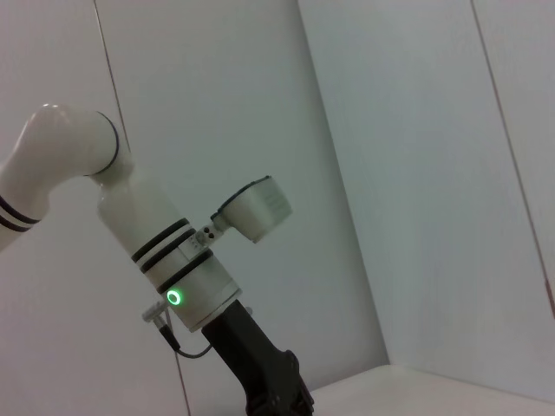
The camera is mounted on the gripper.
How far would I have to move to get from pixel x=180, y=169 to pixel x=529, y=389 in a straight line (m)? Leave out the unit. 0.652
How far would I have to move to get from pixel x=101, y=231 to pixel x=78, y=368 in a straight line (m)? Leave out the unit. 0.227
How far would I have to move to get from pixel x=277, y=145 to pixel x=486, y=172 in a straight line (m)? Leave out the unit. 0.445
Find the depth of pixel x=78, y=368. I need it in m. Leave out the unit. 0.869
the depth at pixel x=180, y=169 (m)? Leave out the unit. 0.962
Which has the lower depth value, pixel x=529, y=389 or pixel x=407, y=172? pixel x=529, y=389
